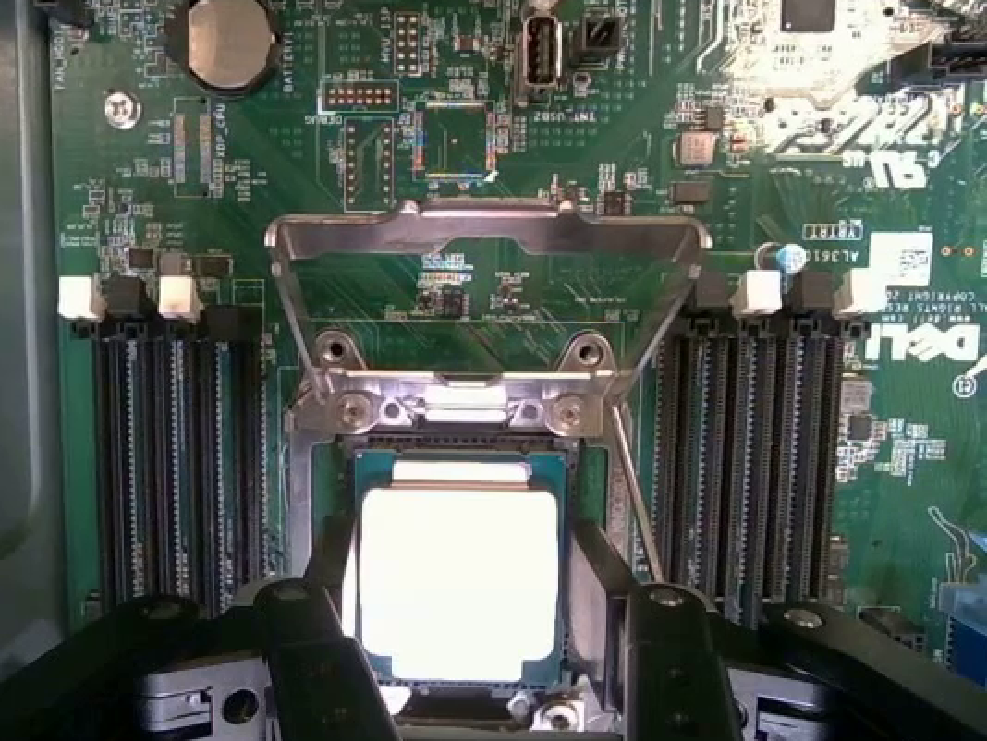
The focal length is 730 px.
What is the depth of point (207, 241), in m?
0.16
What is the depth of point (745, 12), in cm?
15.1
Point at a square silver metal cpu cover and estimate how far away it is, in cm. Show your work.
Pixel: (459, 540)
Edges: (453, 462), (453, 680)
Span in the image = 680 - 462 = 218 px
Physical span ≈ 4.3 cm
Distance = focal length * physical span / span in the image = 730 * 4.3 / 218 = 14.4 cm
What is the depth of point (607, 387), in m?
0.16
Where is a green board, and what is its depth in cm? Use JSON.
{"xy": [845, 167], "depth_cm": 15.3}
